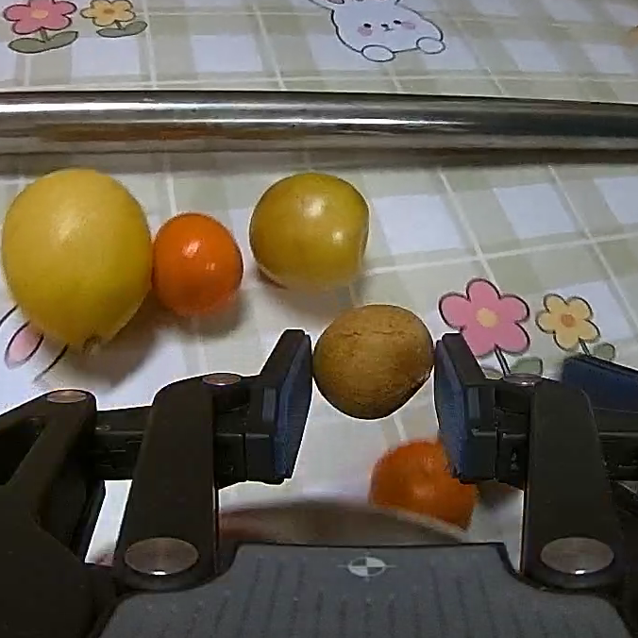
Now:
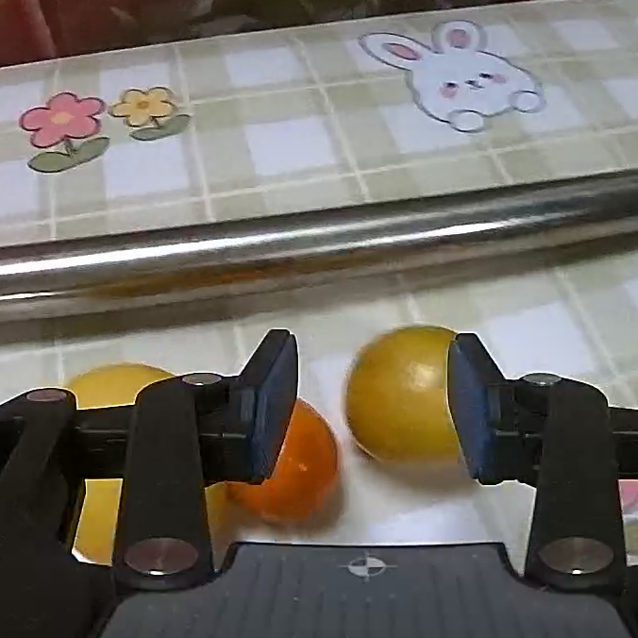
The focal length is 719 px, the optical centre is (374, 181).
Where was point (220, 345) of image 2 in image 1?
[154, 192]
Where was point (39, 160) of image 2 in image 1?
[18, 43]
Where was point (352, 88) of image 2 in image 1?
[284, 17]
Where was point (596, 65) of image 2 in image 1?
[496, 27]
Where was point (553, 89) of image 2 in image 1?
[455, 39]
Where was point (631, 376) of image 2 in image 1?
[491, 256]
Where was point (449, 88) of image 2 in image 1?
[366, 27]
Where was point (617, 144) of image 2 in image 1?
[504, 88]
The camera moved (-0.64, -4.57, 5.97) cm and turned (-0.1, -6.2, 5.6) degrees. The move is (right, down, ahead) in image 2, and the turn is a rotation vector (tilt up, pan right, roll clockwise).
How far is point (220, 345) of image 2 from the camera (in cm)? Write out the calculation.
Match in image 1: (154, 192)
Lens distortion: too large to triangulate
Depth by eye ≈ 23.5 cm
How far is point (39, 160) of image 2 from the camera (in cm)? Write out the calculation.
Match in image 1: (18, 43)
Lens distortion: too large to triangulate
Depth by eye ≈ 28.7 cm
